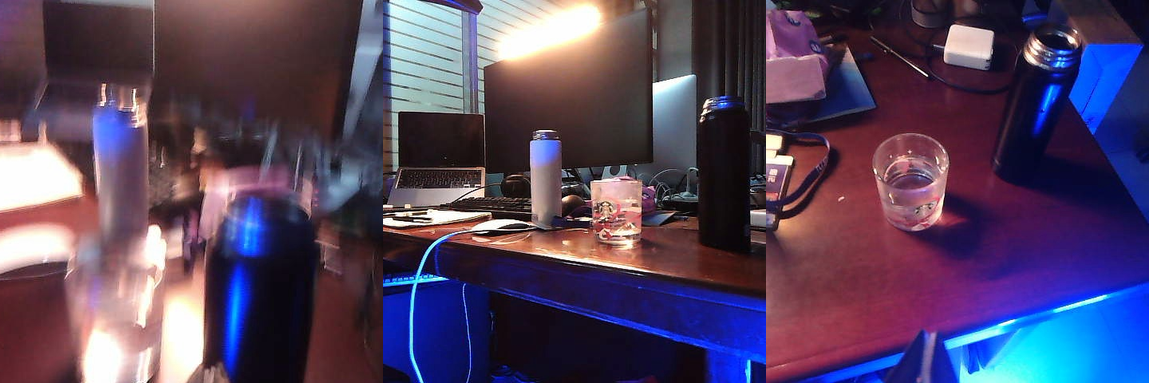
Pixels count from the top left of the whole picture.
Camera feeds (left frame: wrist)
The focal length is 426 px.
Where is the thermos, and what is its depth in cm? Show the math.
Pixel: (259, 311)
Edge pixels: (205, 306), (312, 315)
Size in pixels = √((312 − 205)² + (315 − 306)²) = 107 px
Real size ≈ 5.7 cm
Distance = focal length × real size / size in pixels = 426 × 5.7 / 107 = 22.7 cm
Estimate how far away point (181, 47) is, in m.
1.03
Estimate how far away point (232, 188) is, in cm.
56.3
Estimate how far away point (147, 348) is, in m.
0.36
